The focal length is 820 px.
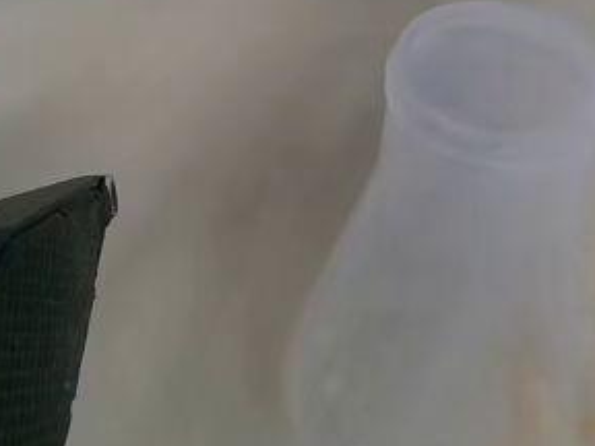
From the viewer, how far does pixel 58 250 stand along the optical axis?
8.6 cm

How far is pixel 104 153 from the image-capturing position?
0.32 meters

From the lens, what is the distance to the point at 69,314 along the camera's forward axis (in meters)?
0.09

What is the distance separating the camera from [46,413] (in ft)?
0.27

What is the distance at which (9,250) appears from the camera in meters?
0.07

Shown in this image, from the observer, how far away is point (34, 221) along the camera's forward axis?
0.262ft

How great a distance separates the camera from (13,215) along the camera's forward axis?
80mm

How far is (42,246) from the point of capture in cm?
8.1
